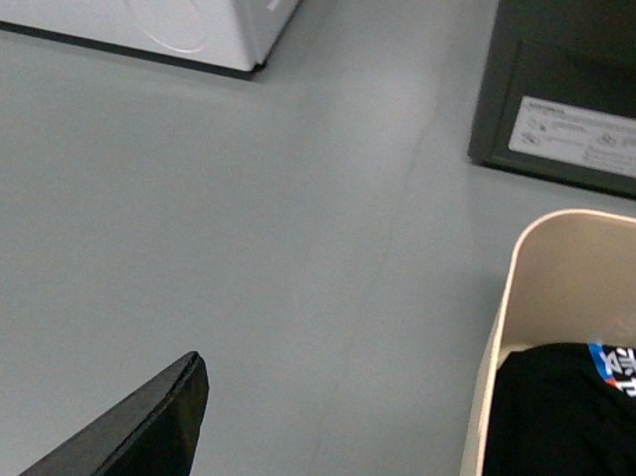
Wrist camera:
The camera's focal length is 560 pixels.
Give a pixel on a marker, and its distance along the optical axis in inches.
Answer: I don't see any marker in this image.
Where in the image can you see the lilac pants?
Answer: I'd need a view that shows the lilac pants, and this one doesn't.
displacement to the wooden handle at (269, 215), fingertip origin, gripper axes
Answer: I don't see a wooden handle.
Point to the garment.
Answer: (558, 475)
